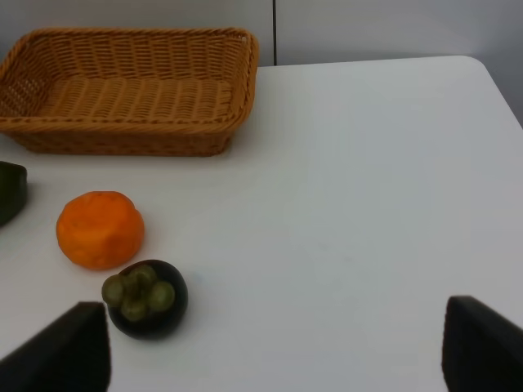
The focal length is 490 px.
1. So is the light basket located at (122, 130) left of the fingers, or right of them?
left
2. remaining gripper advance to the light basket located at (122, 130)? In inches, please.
14.9
